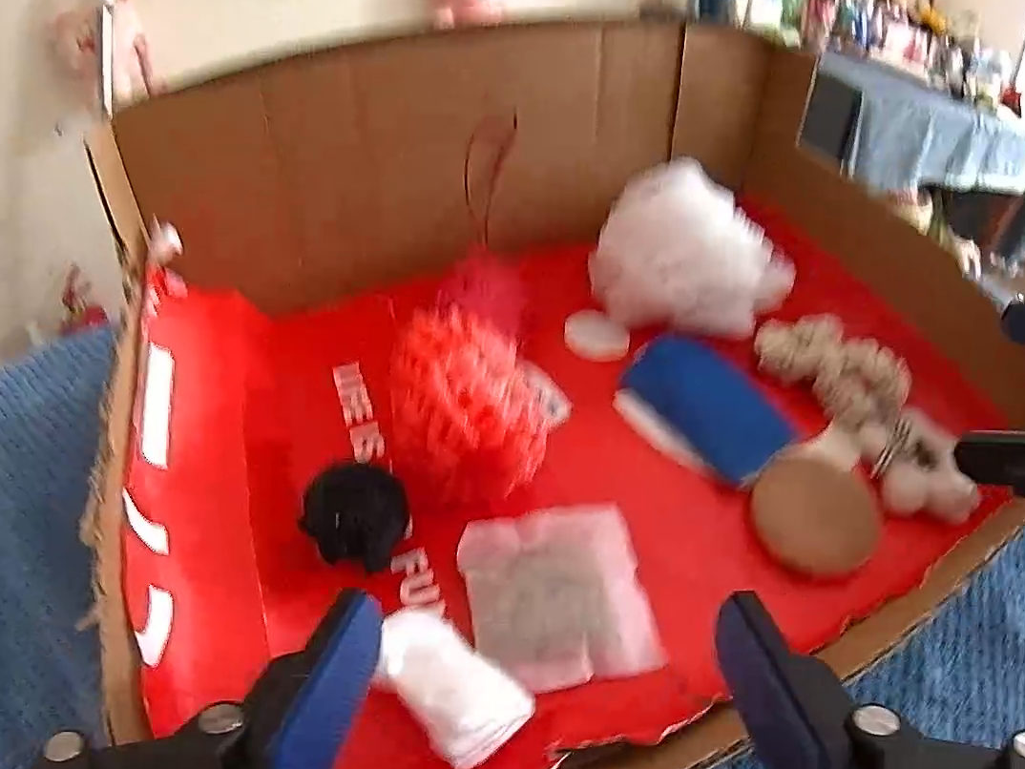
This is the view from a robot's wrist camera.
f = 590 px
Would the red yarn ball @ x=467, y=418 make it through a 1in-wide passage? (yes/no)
no
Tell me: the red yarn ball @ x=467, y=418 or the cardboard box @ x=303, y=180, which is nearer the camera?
red yarn ball
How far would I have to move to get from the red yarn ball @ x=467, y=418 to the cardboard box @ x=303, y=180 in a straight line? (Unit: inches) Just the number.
6.2
